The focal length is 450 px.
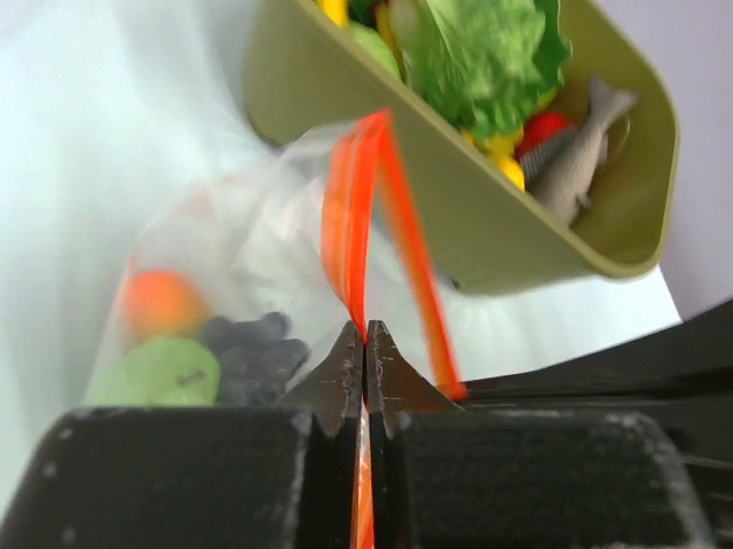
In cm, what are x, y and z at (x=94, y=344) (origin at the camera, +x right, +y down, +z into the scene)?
(-18.6, 4.5, 29.8)

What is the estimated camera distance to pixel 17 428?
10.55 inches

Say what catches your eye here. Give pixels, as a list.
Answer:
- zipper [341,219]

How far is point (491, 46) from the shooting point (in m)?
0.32

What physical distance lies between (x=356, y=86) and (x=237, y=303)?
177mm

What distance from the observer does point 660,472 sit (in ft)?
0.10

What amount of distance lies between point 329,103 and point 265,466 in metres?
0.32

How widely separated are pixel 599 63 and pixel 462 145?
27.9cm

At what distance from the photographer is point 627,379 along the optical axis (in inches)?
5.43

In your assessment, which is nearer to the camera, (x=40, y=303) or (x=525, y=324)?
(x=40, y=303)

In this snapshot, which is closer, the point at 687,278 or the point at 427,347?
the point at 427,347

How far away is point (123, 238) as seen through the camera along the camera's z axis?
0.33 m

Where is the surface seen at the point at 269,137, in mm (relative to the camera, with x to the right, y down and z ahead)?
(-90, -126, 399)

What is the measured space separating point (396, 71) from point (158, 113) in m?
0.20

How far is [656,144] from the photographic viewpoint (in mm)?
439

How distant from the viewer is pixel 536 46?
0.35m

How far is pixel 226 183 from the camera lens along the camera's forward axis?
1.230ft

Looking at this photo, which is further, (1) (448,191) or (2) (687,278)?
(2) (687,278)
